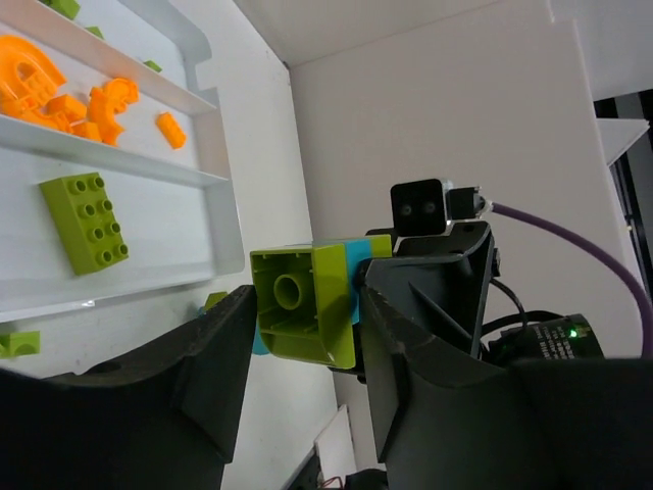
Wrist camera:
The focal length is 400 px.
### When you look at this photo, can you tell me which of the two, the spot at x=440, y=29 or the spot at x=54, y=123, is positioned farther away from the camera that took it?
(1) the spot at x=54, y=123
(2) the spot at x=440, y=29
2

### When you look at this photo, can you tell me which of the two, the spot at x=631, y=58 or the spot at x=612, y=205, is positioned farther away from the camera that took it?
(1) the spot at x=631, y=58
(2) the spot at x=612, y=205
1

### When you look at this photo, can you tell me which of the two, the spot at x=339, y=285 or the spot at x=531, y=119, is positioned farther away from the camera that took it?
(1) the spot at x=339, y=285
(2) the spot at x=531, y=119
2

